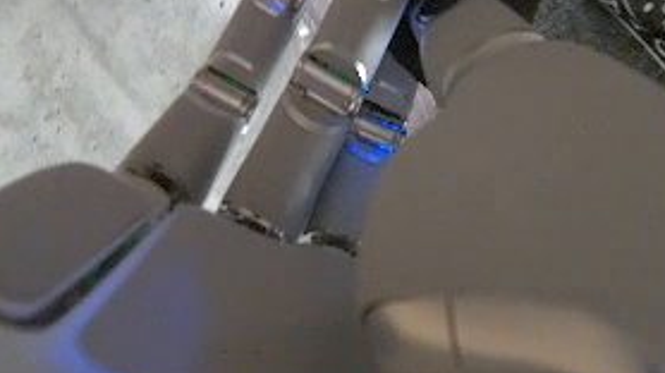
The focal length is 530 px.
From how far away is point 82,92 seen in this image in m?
0.57

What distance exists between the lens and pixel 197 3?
70.4 cm

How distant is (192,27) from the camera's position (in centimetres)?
70.1

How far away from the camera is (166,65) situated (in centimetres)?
66.9

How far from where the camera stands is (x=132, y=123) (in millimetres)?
633
